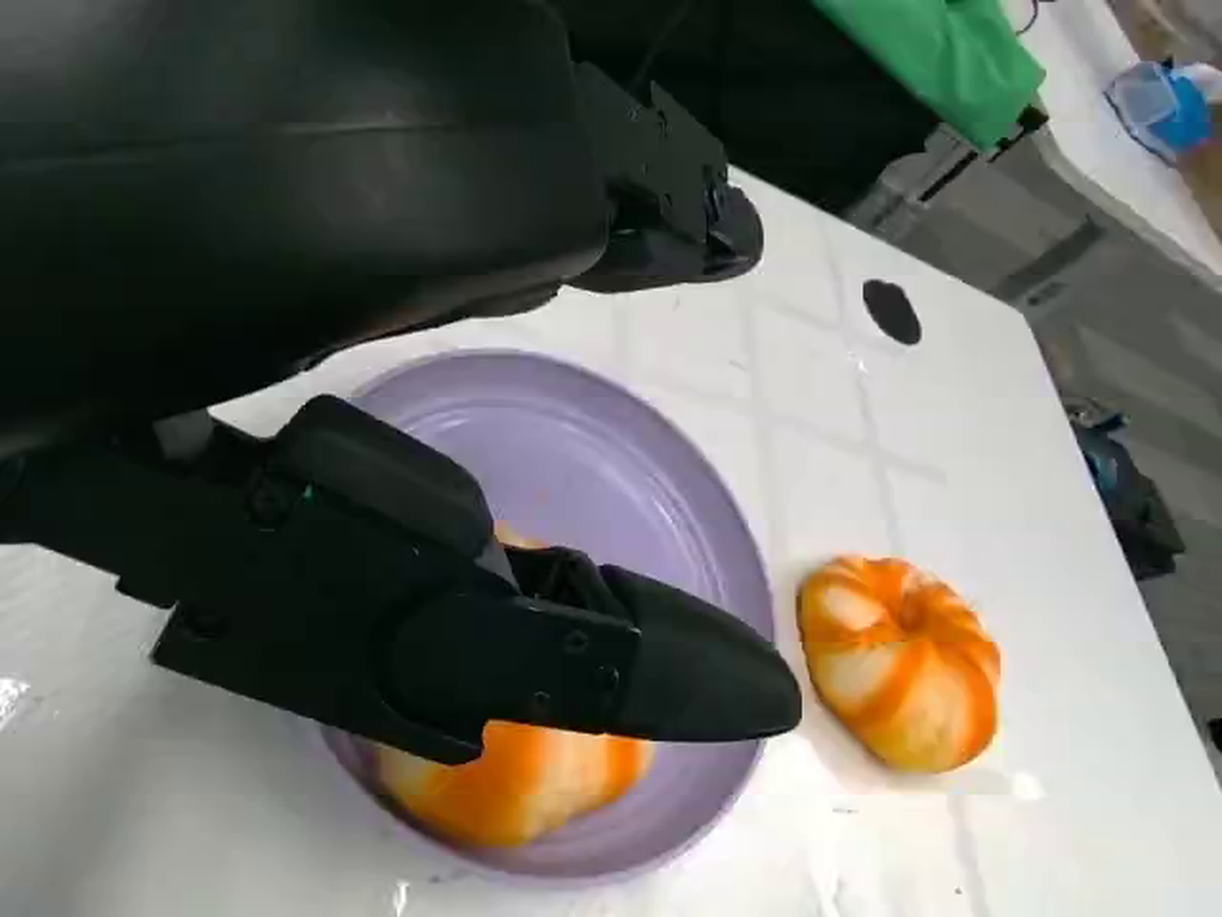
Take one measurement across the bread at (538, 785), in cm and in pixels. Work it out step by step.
Real size ≈ 8.1 cm
Opposite edges: (380, 785), (636, 785)
Apparent size = 636 - 380 = 256 px
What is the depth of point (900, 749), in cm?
32.2
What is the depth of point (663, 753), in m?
0.281
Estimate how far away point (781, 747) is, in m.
0.318
